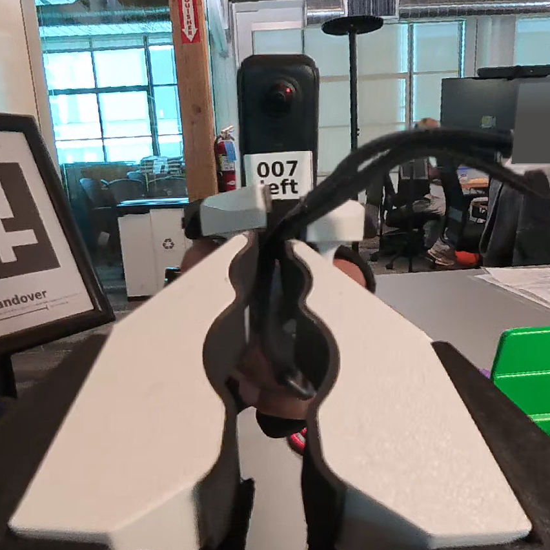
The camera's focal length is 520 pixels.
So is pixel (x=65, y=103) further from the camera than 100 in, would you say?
Yes
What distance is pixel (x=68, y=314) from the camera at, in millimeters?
Roughly 679 mm from the viewpoint.
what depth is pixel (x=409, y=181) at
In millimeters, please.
Approximately 4318 mm.
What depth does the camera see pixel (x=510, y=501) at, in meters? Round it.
Close to 0.07 m.
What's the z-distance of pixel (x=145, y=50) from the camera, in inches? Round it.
That's 194 in.
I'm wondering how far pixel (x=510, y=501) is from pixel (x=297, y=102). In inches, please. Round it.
Roughly 10 in in a straight line.
